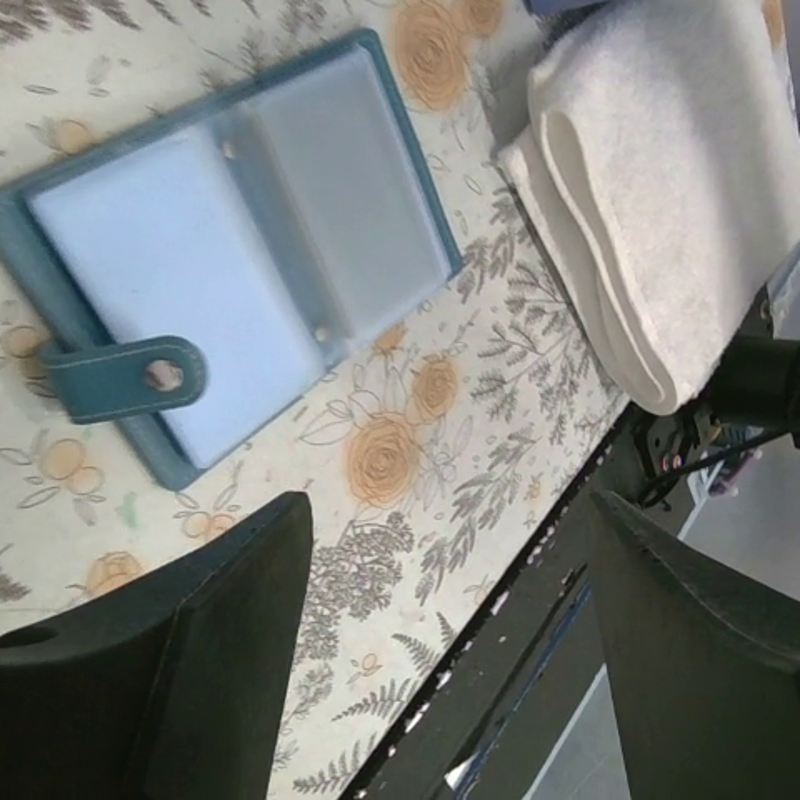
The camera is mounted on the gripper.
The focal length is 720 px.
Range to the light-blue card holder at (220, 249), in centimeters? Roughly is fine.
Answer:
23
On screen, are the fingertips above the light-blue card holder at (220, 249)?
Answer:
no
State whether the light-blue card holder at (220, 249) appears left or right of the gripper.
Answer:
left
